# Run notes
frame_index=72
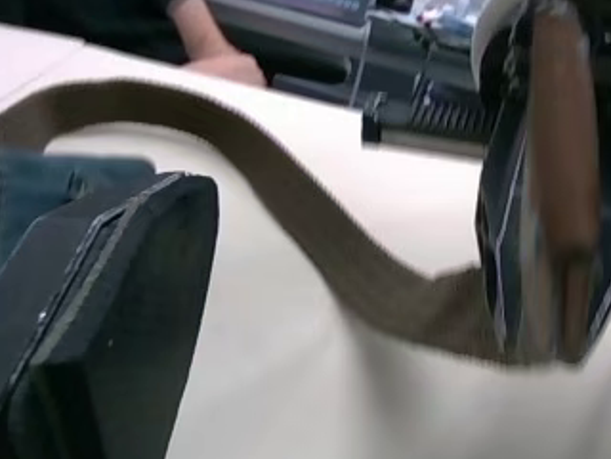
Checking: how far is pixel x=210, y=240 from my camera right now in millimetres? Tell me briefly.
About 104 mm from the camera.

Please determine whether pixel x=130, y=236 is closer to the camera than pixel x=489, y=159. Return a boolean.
true

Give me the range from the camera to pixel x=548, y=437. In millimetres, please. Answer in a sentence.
It's about 299 mm away.

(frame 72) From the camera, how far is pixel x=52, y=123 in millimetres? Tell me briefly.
Around 420 mm.

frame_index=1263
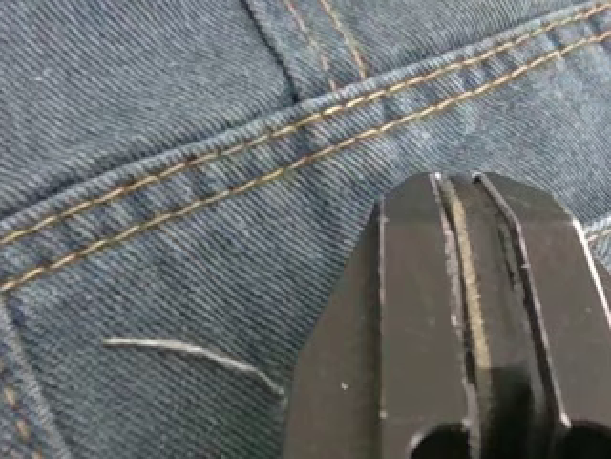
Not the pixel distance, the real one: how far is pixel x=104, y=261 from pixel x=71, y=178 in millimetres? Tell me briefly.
11 mm or so.

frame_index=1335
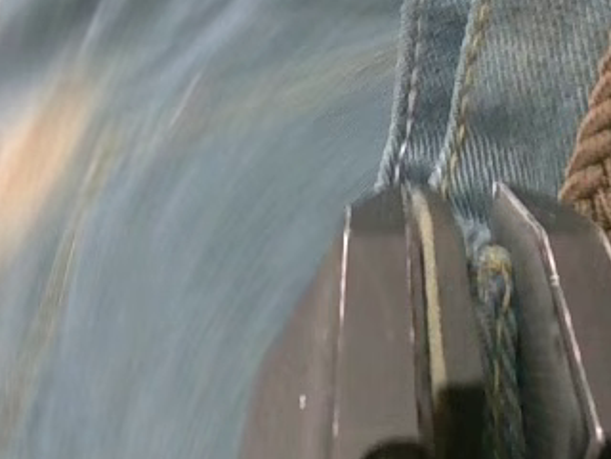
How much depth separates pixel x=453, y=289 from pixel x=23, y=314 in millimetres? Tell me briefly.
Something like 100 mm.

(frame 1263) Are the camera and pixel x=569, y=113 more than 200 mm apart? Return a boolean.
false

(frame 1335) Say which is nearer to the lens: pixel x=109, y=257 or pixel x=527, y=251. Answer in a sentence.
Pixel x=527, y=251 is the nearer one.

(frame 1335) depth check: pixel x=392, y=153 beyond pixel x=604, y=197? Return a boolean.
true

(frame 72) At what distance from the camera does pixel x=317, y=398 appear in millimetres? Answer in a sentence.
It's roughly 290 mm from the lens.

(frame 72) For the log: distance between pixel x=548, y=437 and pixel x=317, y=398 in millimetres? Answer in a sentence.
My estimate is 96 mm.

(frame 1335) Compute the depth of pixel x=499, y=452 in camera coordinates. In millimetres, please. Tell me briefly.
67 mm from the camera.

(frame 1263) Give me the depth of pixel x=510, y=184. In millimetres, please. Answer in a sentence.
I'd say 79 mm.

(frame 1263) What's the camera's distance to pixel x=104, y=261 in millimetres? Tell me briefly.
About 93 mm.

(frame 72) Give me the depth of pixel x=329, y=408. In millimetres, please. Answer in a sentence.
That's 287 mm.

